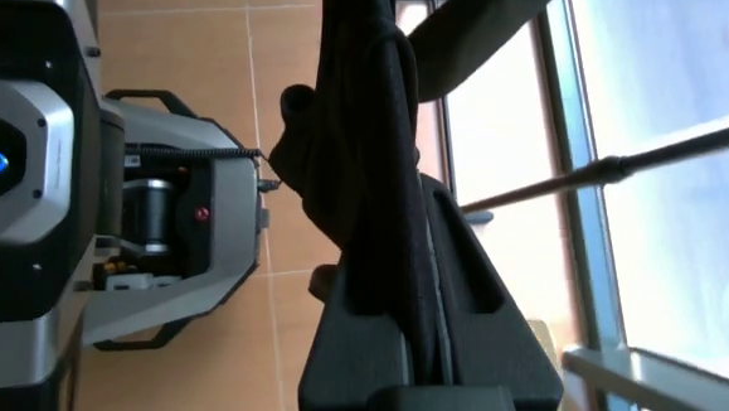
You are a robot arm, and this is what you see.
<question>In this picture, how far from the camera is point [519, 277]?</question>
<answer>1.26 metres</answer>
<question>Guess how far point [505, 240] is from the lens.</question>
<answer>1.27 metres</answer>
<question>how about point [550, 217], is it farther than 0.53 metres from the camera</question>
<answer>yes</answer>
